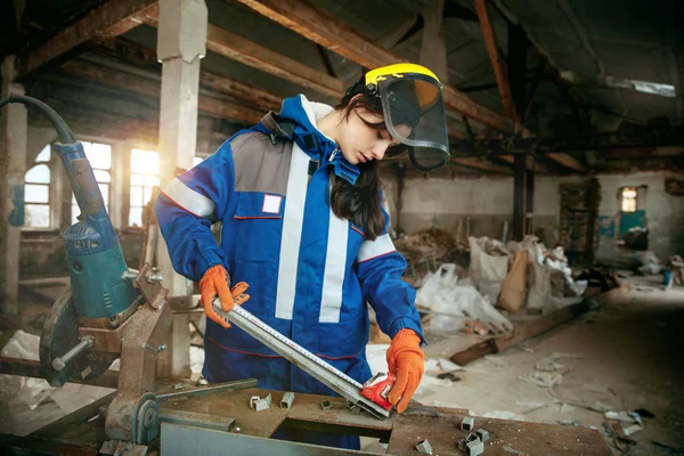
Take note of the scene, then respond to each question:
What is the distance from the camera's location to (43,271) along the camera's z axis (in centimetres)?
608

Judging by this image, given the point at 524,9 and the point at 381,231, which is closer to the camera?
the point at 381,231

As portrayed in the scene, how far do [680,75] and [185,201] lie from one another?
6298 mm

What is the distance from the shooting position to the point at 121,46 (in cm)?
358

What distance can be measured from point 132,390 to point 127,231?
6.60 metres

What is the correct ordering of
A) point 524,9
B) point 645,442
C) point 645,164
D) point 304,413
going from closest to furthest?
1. point 304,413
2. point 645,442
3. point 524,9
4. point 645,164

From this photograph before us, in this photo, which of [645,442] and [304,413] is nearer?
[304,413]

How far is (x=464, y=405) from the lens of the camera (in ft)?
10.6

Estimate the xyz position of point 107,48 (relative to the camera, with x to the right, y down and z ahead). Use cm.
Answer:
(-205, -157, 347)

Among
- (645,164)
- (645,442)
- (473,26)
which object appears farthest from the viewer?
(645,164)

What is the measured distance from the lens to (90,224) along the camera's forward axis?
110cm

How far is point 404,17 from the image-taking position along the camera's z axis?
6371 mm

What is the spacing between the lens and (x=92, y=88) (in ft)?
19.9

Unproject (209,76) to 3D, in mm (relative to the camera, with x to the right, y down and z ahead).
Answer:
(-1453, -1652, 4340)

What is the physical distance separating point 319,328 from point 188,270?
0.52 m

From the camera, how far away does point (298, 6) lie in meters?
2.65

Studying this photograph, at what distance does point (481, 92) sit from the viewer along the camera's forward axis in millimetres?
9344

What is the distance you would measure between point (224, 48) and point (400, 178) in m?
12.6

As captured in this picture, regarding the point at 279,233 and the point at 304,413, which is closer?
the point at 304,413

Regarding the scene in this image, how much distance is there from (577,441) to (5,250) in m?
5.43

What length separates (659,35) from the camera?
4207 mm

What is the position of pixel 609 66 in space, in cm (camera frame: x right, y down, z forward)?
(392, -236, 582)

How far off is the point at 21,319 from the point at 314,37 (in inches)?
163
